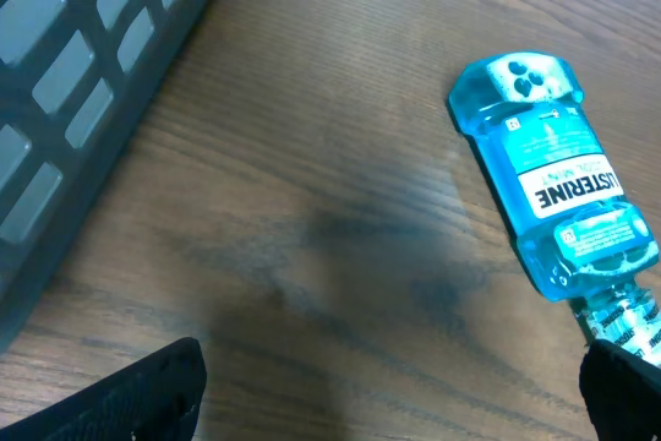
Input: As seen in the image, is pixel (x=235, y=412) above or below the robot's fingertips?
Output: below
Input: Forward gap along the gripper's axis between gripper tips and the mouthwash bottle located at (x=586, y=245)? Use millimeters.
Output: 92
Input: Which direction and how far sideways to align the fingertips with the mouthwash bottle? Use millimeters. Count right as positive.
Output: 94
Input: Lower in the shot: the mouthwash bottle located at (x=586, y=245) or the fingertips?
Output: the fingertips
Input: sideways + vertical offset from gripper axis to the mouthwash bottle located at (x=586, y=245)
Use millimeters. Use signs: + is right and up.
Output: 94, -20
